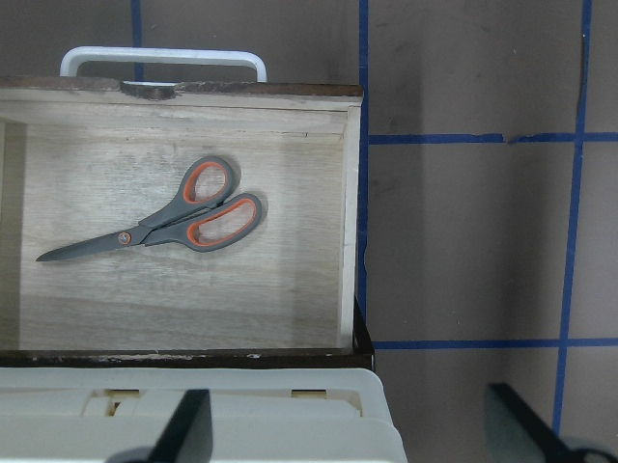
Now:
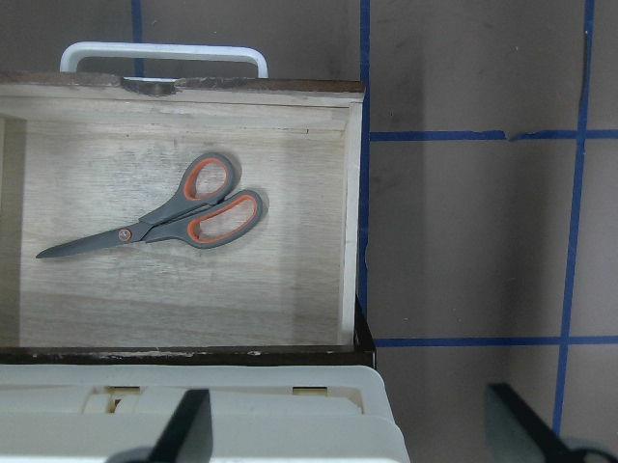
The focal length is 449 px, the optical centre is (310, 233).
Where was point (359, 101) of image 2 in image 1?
[357, 105]
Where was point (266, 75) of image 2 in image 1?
[264, 79]
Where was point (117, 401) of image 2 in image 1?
[116, 404]
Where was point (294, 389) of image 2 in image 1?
[292, 391]
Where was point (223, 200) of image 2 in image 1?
[222, 203]
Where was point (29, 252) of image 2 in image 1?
[29, 255]
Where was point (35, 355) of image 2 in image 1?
[35, 358]
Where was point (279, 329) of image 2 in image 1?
[278, 332]
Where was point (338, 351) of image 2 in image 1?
[337, 354]
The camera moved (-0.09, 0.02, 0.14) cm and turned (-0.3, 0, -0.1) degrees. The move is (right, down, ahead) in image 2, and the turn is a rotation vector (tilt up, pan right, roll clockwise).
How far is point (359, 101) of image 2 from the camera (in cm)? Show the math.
In image 1: (357, 105)
Lens distortion: small
Without the rotation = (357, 105) rotated by (0.3, 0, 0.1) degrees = (357, 103)
Shift in x = 357 - 359 = -2 px, too small to triangulate
Depth by eye ≈ 33.2 cm
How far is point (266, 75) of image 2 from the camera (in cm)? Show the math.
In image 1: (264, 79)
Lens distortion: small
Without the rotation = (264, 79) rotated by (0.3, 0, 0.1) degrees = (264, 76)
Shift in x = 264 - 266 = -2 px, too small to triangulate
Depth by eye ≈ 35.5 cm
